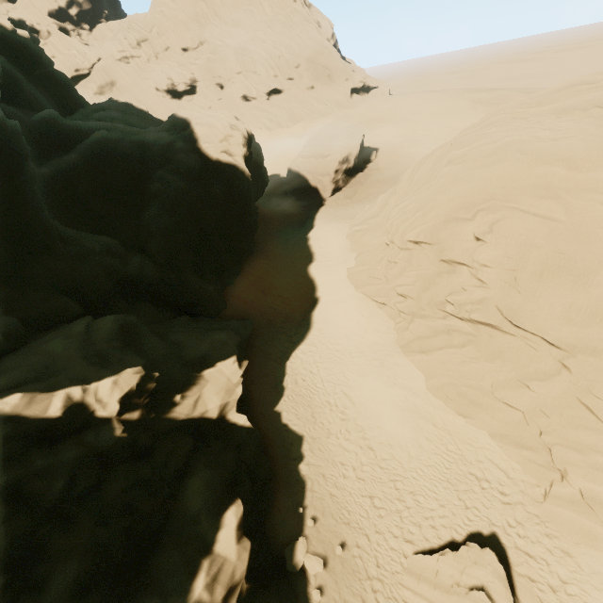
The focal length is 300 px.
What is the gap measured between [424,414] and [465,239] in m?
8.64

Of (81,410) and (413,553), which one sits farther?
(413,553)

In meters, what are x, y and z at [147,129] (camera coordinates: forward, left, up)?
(28.88, 14.75, 16.47)

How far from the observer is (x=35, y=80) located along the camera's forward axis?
1181 inches

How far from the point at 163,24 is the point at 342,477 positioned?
252 ft

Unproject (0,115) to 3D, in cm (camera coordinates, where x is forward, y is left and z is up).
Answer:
(1553, 1551, 959)

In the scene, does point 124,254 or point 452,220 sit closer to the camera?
point 452,220

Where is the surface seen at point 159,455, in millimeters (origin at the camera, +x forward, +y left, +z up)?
(11305, 5317, -5776)

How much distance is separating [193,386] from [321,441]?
7086 mm

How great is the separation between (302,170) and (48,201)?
987 inches

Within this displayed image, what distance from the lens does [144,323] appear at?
732 inches

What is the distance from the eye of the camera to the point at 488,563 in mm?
9961

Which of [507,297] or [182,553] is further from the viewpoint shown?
[507,297]

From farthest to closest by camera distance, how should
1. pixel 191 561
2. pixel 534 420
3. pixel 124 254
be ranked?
pixel 124 254 > pixel 534 420 > pixel 191 561

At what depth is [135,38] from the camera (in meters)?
55.0

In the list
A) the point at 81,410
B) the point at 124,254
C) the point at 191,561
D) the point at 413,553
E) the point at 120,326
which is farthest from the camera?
the point at 124,254

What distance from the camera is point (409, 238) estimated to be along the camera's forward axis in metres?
15.1

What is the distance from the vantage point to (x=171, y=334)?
56.8ft

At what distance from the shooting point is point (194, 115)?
2645 centimetres

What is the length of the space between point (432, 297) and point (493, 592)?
36.7ft

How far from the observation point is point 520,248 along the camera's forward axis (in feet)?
36.7

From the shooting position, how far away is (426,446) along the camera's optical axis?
14328mm

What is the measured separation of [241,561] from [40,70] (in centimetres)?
4589
